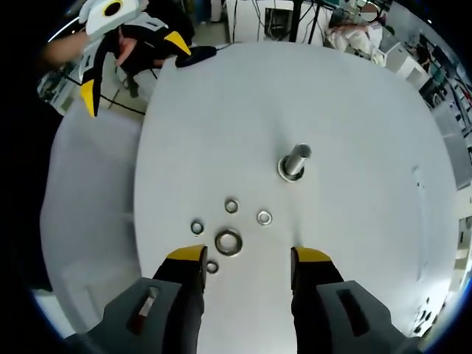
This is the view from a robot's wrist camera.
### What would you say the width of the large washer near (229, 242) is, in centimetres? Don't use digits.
three centimetres

